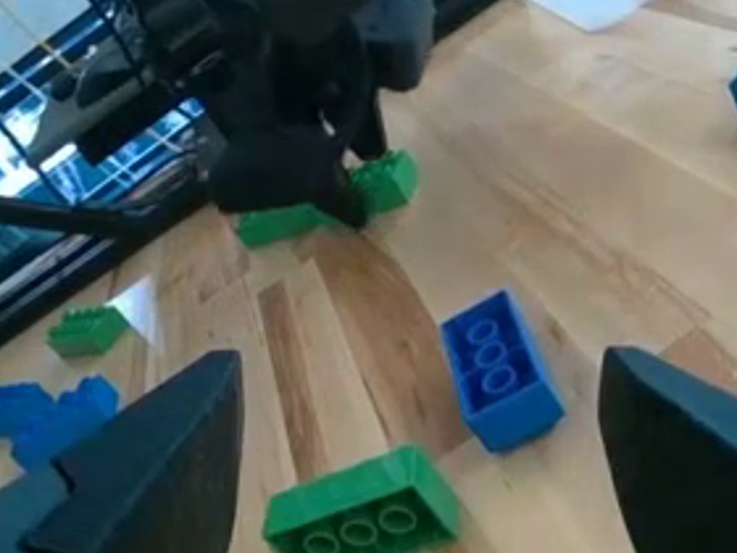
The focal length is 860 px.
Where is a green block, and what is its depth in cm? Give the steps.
Location: (348, 522)
Opposite edges: (278, 549), (445, 486)
Size in pixels = √((445 − 278)² + (549 − 486)²) = 178 px
Physical size ≈ 6.6 cm
Depth = focal length × physical size / size in pixels = 860 × 6.6 / 178 = 31.9 cm
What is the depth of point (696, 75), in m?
0.455
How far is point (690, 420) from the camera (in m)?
0.083
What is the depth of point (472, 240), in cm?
45.3
